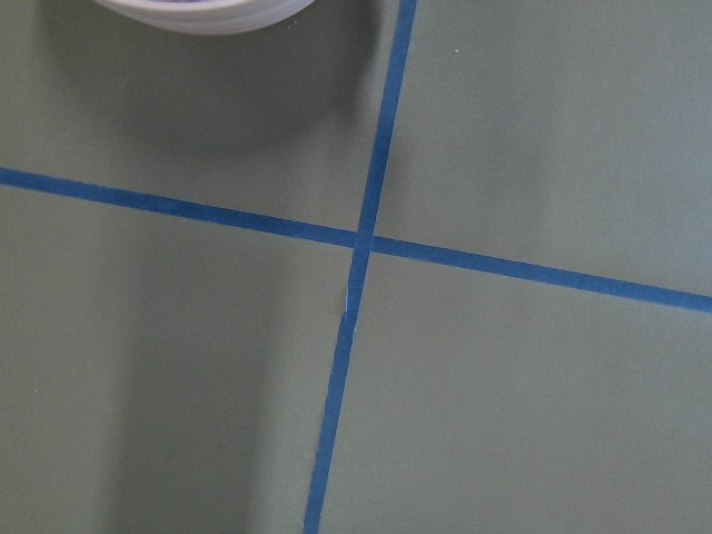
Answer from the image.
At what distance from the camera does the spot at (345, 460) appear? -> 31.7 centimeters
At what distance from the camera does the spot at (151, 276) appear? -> 31.2 centimeters
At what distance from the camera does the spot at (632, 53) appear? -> 31.8 centimeters
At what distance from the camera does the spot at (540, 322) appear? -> 31.9 centimeters
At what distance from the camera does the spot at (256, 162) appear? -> 31.2 centimeters
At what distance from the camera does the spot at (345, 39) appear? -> 31.3 centimeters
